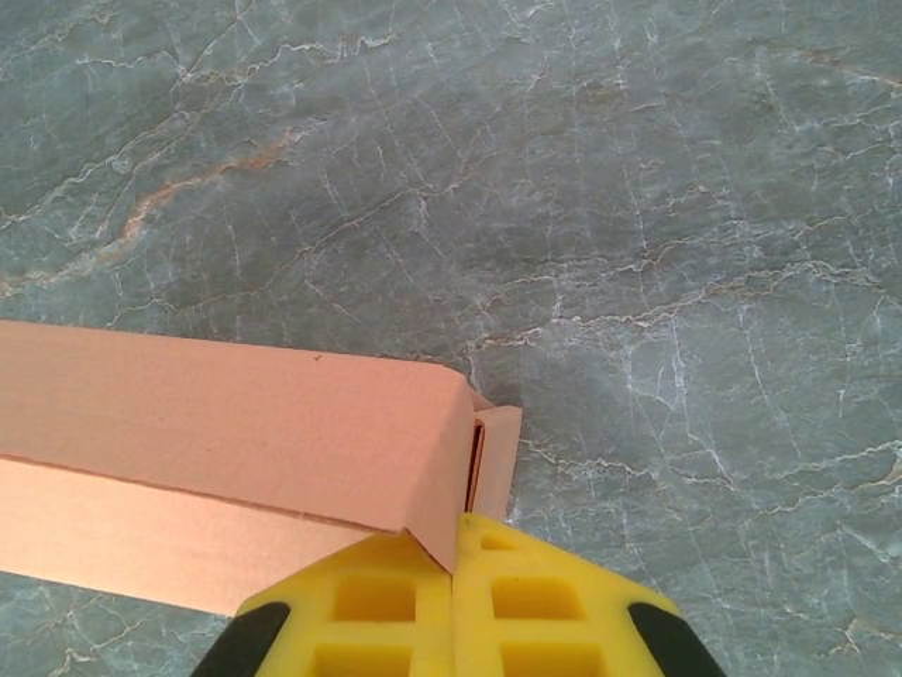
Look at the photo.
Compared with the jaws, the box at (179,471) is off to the left.
